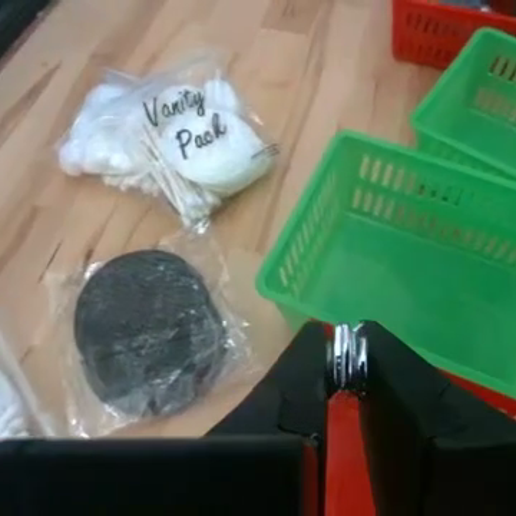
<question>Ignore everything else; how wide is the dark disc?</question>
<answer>7.3 cm</answer>
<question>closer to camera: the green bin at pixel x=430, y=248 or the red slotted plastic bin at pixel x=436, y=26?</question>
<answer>the green bin</answer>
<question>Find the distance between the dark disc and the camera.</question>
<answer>24.6 cm</answer>
